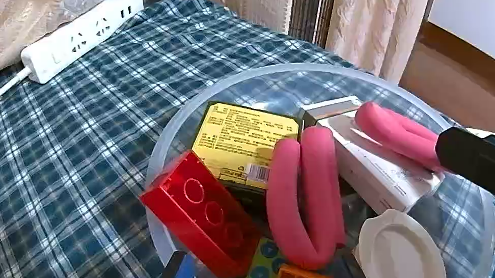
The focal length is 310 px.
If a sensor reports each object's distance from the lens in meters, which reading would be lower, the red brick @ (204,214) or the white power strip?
The red brick
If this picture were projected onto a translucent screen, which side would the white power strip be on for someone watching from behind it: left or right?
Right
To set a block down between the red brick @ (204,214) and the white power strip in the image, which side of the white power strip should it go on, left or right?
Right
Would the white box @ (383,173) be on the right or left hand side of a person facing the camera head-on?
Left
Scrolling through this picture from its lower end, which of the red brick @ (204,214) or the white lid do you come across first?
The white lid
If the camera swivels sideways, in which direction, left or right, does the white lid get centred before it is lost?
Right
